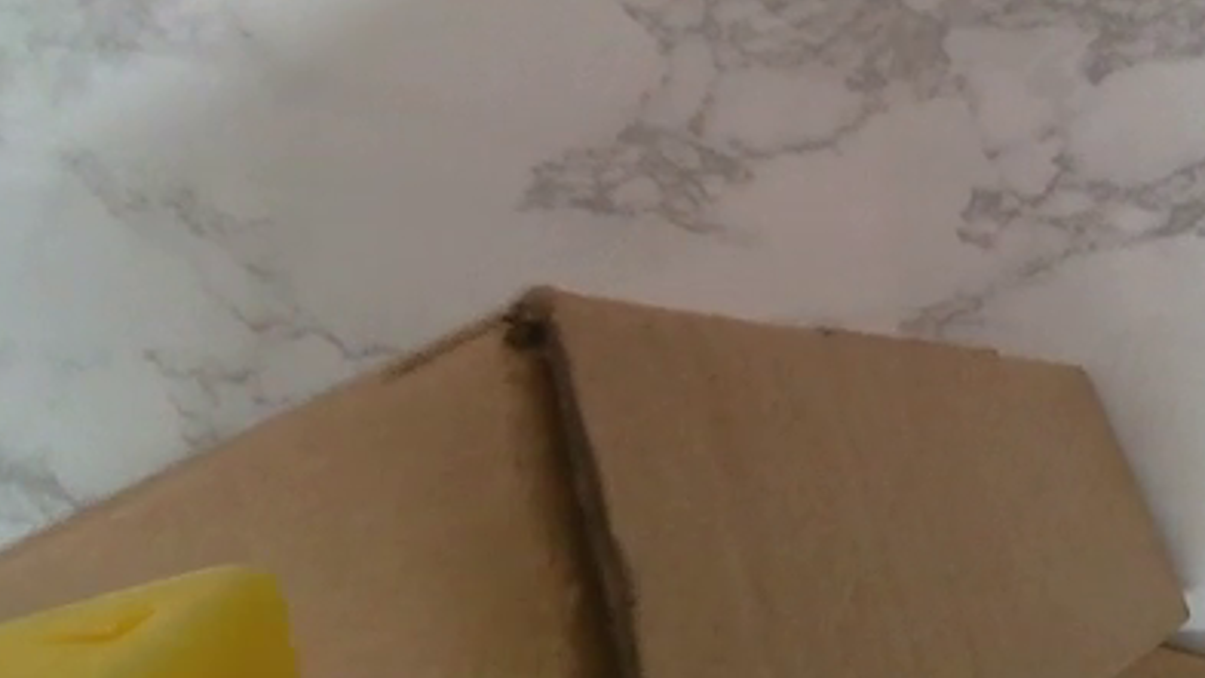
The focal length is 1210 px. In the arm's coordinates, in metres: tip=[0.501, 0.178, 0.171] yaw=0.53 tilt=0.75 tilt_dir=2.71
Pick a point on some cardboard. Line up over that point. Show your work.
Cardboard: at (685, 602)
Spot straight below the gripper: (1180, 479)
Error right in the image: about -0.012 m
Error up in the image: about 0.001 m
Image right, in the arm's axes = (cos(yaw), sin(yaw)) = (cos(0.53), sin(0.53)) = (0.863, 0.506)
Image up, in the arm's axes = (-sin(yaw), cos(yaw)) = (-0.506, 0.863)
Move = error right * image right + error up * image up = -0.012 * (0.863, 0.506) + 0.001 * (-0.506, 0.863) = (-0.011, -0.005) m
Goal = tip + move = (0.501, 0.178) + (-0.011, -0.005) = (0.490, 0.173) m
Length of the move = sqrt((-0.011)^2 + (-0.005)^2) = 0.012 m
Lined up before moving (within 0.02 m)? 0.012 < 0.02, so yes
